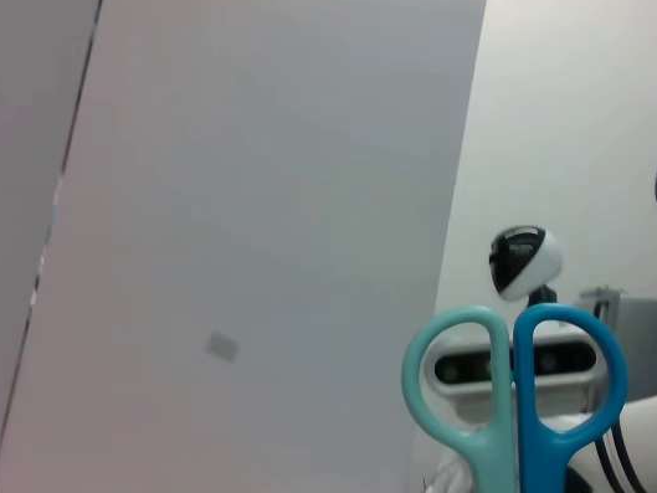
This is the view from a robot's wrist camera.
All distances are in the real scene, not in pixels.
Operator: distance from point <442, 221> to point <287, 199>?
Robot: about 16.0 centimeters
Operator: I want the one farther from the camera, point <61, 476> or point <607, 32>.
Robot: point <607, 32>
Operator: Determine whether point <58, 307> is located at a distance greater than 40 centimeters from the camera.
Robot: yep
Operator: Looking at this photo, what's the depth of point <478, 149>?
Robot: about 279.5 centimeters
Operator: Of the two, point <637, 78> and point <287, 199>, which is closest to the camera?
Robot: point <287, 199>
Operator: camera to point <442, 221> distance pls
Robot: about 76.6 centimeters
